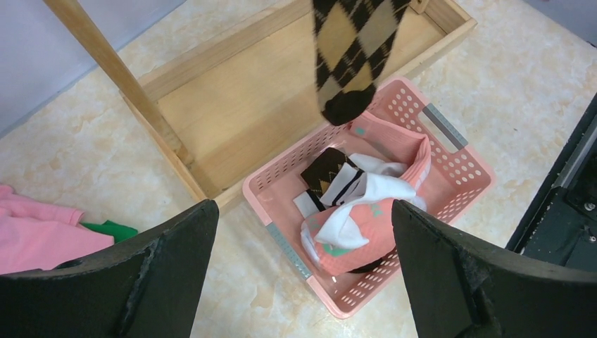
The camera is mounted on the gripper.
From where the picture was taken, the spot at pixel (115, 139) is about 0.476 m away.
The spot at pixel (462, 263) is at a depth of 0.083 m.
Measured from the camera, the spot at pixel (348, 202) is 0.352 m away.
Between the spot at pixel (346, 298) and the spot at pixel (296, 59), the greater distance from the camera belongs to the spot at pixel (296, 59).
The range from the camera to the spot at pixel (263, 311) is 0.421 m.
